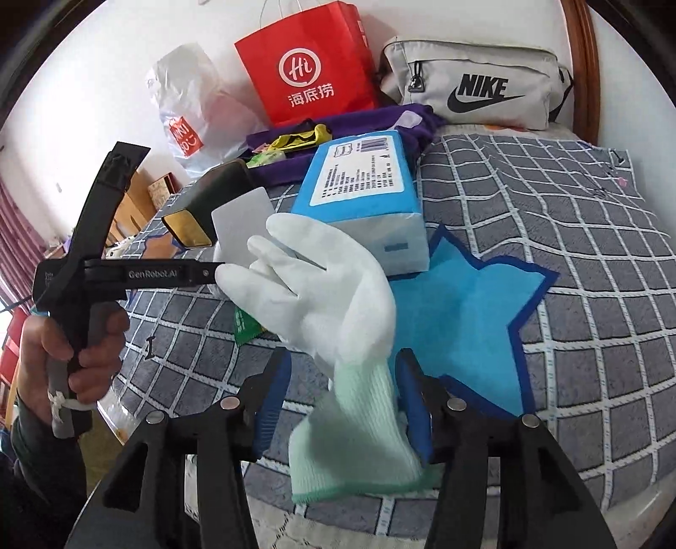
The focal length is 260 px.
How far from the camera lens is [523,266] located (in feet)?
0.48

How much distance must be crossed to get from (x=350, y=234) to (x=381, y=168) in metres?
0.06

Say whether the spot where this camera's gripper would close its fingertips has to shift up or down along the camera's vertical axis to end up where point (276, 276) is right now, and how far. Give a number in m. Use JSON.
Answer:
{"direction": "up", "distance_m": 0.043}

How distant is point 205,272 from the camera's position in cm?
18.6

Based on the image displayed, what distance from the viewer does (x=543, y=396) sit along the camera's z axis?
10.0 cm

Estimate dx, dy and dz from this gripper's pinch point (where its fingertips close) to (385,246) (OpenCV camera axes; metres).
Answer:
(0.026, -0.063, 0.036)

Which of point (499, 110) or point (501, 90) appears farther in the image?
point (499, 110)

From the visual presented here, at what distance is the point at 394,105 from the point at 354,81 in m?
0.10

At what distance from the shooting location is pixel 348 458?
9.6cm

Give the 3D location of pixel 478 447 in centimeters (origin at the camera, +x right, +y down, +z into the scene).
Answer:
(3.7, 4.4, 5.4)

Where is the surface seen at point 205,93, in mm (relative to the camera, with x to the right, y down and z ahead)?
(-277, -389, 360)

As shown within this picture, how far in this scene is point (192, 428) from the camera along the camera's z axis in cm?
6.4

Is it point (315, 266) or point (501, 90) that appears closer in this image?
point (315, 266)

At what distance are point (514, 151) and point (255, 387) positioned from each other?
388 millimetres

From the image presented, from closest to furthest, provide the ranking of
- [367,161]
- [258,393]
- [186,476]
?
[258,393]
[186,476]
[367,161]

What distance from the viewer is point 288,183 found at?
335 millimetres

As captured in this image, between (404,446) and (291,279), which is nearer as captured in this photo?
(404,446)

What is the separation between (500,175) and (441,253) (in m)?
0.14

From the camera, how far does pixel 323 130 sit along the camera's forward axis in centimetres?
37.9

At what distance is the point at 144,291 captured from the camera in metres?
0.28

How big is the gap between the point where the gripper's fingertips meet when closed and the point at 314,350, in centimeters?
1.6

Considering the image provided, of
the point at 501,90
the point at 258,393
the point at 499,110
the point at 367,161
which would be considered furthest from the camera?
the point at 499,110

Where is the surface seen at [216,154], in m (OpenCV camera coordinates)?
(-0.278, -0.291, 0.468)

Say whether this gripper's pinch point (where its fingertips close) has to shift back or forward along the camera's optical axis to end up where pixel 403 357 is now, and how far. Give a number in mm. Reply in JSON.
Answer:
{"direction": "back", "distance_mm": 22}

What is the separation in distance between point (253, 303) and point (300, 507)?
11.8 centimetres

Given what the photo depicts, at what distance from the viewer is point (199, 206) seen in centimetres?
26.4

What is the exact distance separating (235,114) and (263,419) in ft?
1.90
